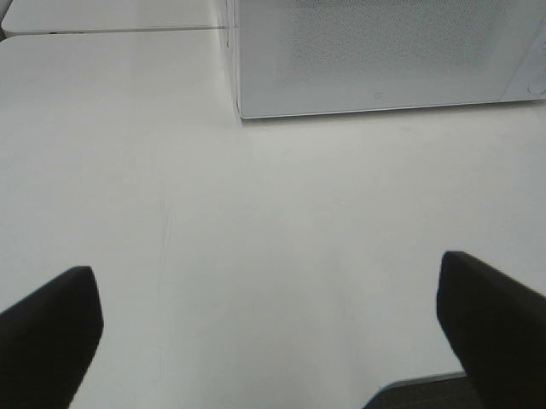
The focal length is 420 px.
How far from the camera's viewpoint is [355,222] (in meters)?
0.441

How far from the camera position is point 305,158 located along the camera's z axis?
49.9 cm

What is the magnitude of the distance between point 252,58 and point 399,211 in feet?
0.744

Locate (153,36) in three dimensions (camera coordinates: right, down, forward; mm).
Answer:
(-182, -232, 657)

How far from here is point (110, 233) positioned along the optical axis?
42.3 centimetres

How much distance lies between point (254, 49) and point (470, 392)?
1.206 feet

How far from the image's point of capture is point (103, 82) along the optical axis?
0.579m

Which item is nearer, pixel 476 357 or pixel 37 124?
pixel 476 357

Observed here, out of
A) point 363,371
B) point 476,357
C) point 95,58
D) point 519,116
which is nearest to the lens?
point 476,357

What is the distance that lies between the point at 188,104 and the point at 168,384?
1.135ft

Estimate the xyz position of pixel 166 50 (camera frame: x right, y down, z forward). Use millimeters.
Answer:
(-156, -202, 632)

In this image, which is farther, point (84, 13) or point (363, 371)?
point (84, 13)

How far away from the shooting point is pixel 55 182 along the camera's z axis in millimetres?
462

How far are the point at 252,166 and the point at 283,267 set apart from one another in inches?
5.31

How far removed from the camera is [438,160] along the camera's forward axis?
503mm

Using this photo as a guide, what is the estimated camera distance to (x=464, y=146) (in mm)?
520

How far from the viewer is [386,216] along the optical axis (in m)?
0.448

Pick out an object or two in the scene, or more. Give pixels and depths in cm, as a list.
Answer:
- door [384, 51]: 47.3 cm
